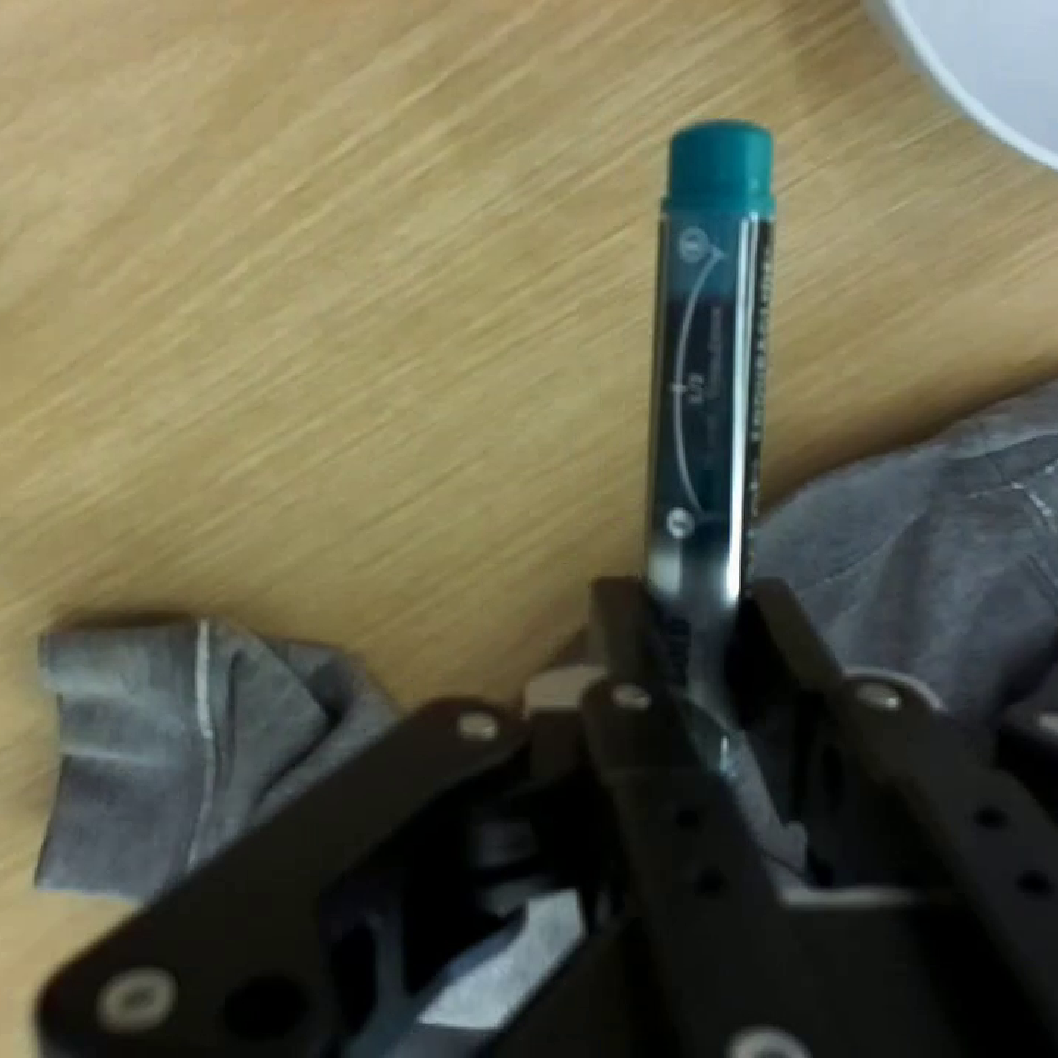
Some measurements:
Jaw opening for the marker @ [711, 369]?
1.5 cm
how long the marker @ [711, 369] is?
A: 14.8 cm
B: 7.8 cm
B
